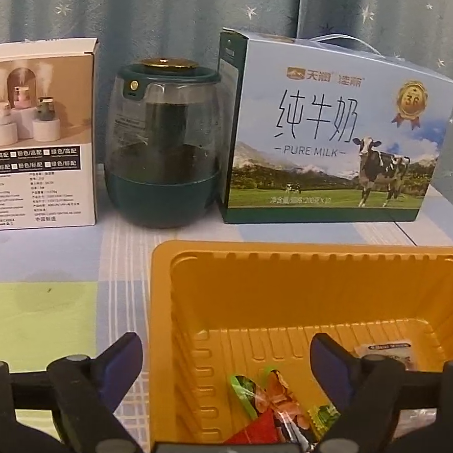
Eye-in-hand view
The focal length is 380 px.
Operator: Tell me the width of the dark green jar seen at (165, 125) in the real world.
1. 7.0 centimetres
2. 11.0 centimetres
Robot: 2. 11.0 centimetres
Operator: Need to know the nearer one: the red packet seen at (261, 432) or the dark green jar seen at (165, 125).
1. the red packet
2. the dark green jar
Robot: 1. the red packet
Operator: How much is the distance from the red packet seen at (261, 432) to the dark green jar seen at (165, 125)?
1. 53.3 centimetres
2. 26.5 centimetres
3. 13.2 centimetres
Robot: 2. 26.5 centimetres
